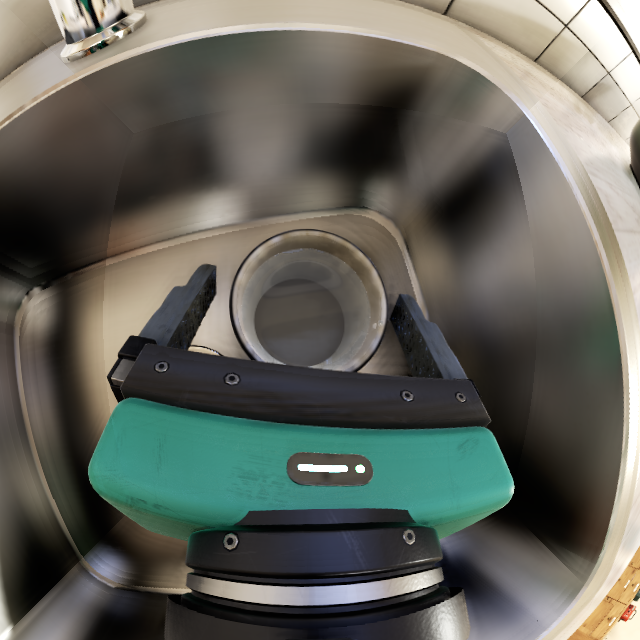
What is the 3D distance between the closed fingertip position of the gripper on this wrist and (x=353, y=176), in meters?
0.12

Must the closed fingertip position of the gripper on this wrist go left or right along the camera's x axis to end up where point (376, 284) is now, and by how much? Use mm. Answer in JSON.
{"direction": "right", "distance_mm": 37}

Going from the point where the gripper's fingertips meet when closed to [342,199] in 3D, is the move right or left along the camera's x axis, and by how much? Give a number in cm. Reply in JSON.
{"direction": "right", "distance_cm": 2.8}

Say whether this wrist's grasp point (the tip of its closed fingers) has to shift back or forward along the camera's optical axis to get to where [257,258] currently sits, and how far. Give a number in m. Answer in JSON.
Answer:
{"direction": "back", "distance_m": 0.028}

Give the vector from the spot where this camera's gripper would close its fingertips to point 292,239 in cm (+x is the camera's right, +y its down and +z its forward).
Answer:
(-0.7, -2.6, -2.4)

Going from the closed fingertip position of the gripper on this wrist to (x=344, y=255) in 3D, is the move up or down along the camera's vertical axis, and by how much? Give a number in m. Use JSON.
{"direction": "up", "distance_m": 0.019}

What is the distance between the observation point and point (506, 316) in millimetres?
158

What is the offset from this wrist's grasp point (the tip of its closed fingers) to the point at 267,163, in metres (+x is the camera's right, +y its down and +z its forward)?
(-0.029, -0.092, 0.004)

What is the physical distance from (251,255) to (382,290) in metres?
0.07

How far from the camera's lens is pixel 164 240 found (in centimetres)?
21.4

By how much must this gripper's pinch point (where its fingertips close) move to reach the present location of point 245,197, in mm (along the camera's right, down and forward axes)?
(-52, -80, 34)

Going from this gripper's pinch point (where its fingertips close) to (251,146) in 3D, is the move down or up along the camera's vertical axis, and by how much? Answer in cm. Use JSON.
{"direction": "up", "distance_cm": 9.4}

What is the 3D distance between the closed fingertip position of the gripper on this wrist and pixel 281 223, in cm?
10.6

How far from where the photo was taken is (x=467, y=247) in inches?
7.08

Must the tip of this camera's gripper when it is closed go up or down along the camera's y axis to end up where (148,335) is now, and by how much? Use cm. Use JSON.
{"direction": "down", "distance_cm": 2.2}

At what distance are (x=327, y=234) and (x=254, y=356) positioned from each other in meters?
0.07

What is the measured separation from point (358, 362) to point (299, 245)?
2.80 inches

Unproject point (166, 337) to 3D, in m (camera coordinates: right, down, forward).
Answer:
(-0.059, 0.007, 0.095)

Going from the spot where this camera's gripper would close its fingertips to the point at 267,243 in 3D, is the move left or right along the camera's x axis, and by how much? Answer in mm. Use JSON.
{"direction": "left", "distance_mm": 19}

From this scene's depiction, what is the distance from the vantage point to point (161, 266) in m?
0.21
